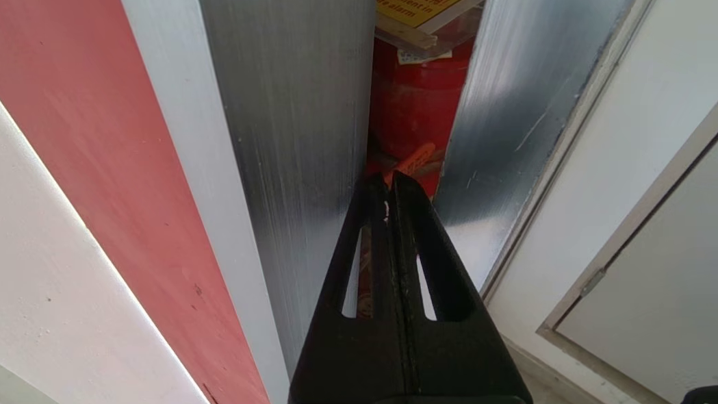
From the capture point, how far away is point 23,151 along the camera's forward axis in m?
0.227

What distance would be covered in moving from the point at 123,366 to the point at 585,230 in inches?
36.79

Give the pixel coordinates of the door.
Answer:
(146,163)

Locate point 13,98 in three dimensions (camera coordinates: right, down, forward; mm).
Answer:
(-166, -50, 206)

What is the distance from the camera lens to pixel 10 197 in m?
0.231

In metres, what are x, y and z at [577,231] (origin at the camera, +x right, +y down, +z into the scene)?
(0.484, 0.065, 0.997)

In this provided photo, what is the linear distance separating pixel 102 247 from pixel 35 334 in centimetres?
7.2

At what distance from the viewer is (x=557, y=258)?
3.454ft

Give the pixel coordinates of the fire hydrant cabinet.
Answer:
(292,90)

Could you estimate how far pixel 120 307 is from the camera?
329mm

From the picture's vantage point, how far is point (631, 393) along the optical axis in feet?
3.897

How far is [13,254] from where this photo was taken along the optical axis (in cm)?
24.6

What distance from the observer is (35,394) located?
1.109 ft

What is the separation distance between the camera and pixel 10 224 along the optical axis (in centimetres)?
23.7
